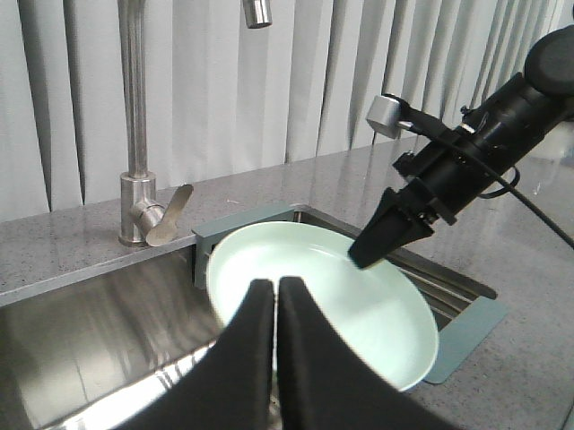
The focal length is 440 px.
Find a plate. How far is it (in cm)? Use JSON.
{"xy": [341, 295], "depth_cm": 38.8}
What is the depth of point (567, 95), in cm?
34.1
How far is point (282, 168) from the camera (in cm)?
94.3
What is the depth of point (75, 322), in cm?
53.7
